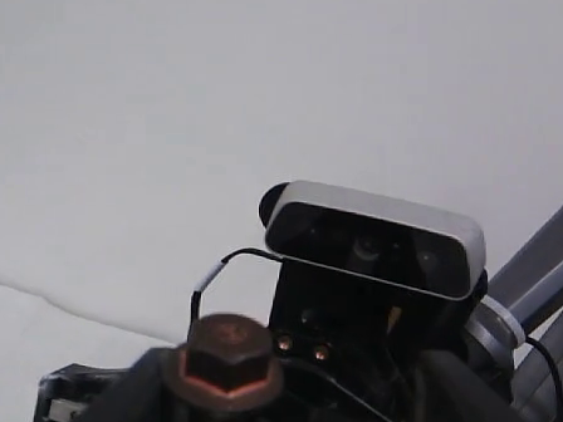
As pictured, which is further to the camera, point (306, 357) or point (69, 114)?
point (69, 114)

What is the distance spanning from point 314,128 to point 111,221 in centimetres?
22.5

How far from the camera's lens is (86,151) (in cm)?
60.2

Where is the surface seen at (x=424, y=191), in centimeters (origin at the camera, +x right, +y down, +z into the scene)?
(13.9, -1.9, 60.3)

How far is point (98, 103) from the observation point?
58.5 cm

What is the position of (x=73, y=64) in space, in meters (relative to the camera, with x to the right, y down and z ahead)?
(-0.190, -0.134, 0.573)

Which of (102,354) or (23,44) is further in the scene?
(102,354)

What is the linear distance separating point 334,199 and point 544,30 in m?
0.437

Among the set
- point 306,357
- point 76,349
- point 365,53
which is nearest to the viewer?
point 306,357

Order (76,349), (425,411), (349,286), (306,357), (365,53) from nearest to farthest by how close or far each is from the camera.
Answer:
(425,411), (306,357), (349,286), (365,53), (76,349)

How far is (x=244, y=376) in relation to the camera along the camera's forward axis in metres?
0.098

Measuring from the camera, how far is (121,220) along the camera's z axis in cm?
62.5

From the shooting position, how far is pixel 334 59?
56.4 centimetres

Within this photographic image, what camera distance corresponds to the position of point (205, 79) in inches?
22.57

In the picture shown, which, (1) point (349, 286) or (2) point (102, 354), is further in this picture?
(2) point (102, 354)

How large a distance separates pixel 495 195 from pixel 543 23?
0.161m

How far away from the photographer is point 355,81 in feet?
1.873

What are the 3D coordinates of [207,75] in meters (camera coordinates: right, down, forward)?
(-0.067, -0.124, 0.572)

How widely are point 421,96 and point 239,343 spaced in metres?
0.511

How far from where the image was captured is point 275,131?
58.9 centimetres

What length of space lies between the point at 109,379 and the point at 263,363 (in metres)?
0.129

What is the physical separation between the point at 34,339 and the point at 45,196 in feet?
0.465

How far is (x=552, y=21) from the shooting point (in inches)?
21.73
